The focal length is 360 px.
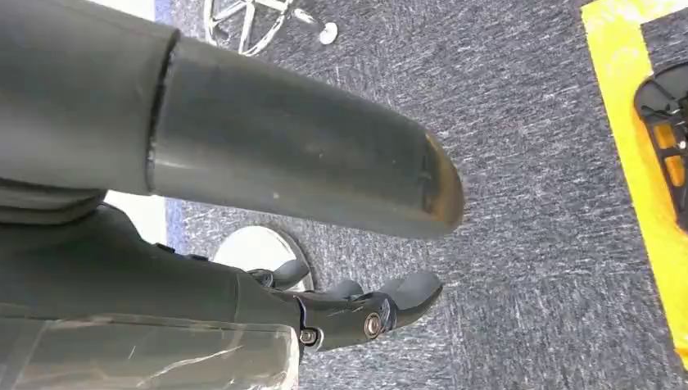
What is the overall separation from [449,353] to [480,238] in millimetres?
207

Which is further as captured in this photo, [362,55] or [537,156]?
[362,55]

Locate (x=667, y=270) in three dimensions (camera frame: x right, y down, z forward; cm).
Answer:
(41.6, 9.8, 44.9)

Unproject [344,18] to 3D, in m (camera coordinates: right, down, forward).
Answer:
(0.001, -0.386, 0.775)

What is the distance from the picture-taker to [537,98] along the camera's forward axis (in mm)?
545

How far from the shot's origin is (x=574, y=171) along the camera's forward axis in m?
0.51

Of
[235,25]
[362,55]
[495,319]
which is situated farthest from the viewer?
[235,25]

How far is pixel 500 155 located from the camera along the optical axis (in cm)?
57.3

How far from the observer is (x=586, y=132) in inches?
19.89

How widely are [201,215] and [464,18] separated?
0.82m

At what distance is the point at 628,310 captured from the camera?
468 millimetres

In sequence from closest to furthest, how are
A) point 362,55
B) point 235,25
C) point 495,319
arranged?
point 495,319, point 362,55, point 235,25

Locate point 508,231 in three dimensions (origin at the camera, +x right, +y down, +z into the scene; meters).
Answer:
(0.262, 0.058, 0.562)

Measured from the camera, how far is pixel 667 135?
0.44 meters

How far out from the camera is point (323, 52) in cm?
80.4

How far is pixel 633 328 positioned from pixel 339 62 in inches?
27.08

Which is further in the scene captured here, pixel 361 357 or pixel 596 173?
pixel 361 357

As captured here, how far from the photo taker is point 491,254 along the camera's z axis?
0.57 metres

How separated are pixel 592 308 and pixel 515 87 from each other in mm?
349

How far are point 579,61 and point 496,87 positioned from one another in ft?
0.38

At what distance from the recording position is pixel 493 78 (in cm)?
58.4

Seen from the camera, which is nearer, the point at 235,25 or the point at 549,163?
the point at 549,163

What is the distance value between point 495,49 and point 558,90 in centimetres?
12.3
